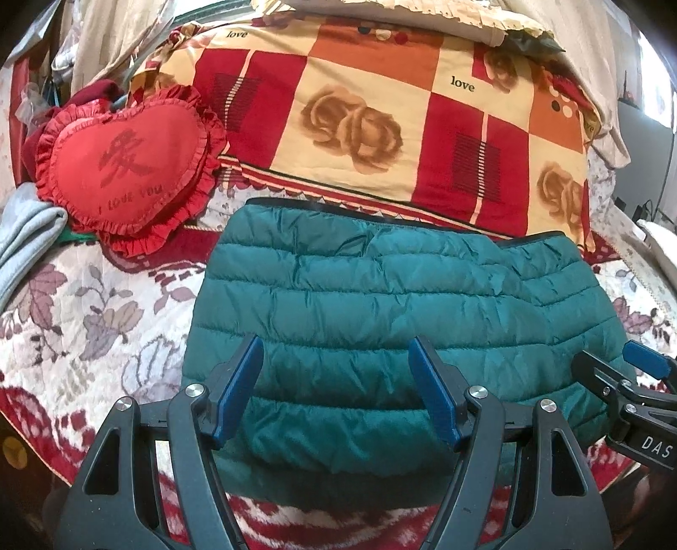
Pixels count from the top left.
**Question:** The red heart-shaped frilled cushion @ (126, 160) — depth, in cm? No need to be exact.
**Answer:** 34 centimetres

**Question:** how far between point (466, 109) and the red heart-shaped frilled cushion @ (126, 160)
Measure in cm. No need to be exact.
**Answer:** 69 centimetres

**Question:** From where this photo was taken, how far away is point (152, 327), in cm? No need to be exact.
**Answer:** 27 centimetres

